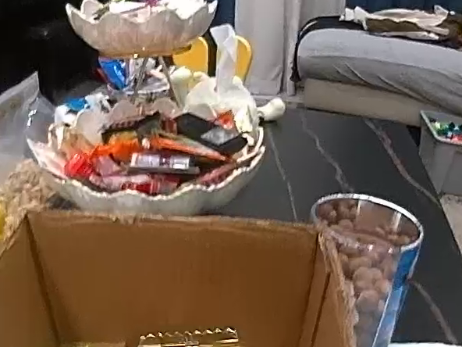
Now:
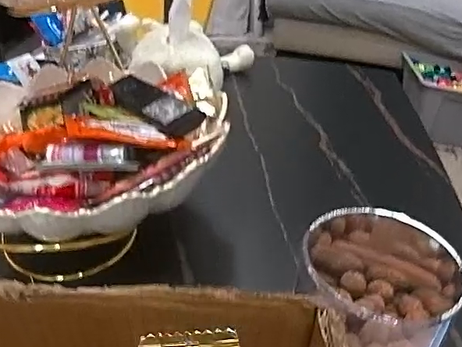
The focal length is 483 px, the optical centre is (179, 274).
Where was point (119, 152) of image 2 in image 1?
[185, 160]
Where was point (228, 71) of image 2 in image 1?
[263, 119]
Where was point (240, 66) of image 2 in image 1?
[273, 115]
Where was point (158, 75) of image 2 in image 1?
[210, 113]
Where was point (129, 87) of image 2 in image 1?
[188, 121]
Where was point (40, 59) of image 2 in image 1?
[108, 99]
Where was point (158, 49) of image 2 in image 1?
[208, 95]
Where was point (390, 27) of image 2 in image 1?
[409, 87]
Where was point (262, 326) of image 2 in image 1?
[284, 247]
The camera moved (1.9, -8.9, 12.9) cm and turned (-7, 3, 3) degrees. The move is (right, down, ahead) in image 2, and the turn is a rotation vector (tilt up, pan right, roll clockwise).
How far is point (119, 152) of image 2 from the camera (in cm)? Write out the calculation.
Same point in image 1: (185, 160)
Lens distortion: small
Without the rotation = (185, 160) rotated by (7, -3, -3) degrees = (152, 96)
Parallax in y = 96 − 152 = -56 px
Pixels from centre = 96 − 274 = -178 px
Depth = (focal length × move down − pixels from centre × move ahead) ÷ parallax = (483 × (-8.9) − (-178) × 12.9) ÷ (-56) = (-4298.7 − (-2296.2)) ÷ (-56) = -2002.5 ÷ (-56) = 35.8 cm
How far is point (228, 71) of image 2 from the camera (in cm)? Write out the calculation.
Same point in image 1: (263, 119)
Lens distortion: too large to triangulate
Depth by eye ≈ 76.8 cm
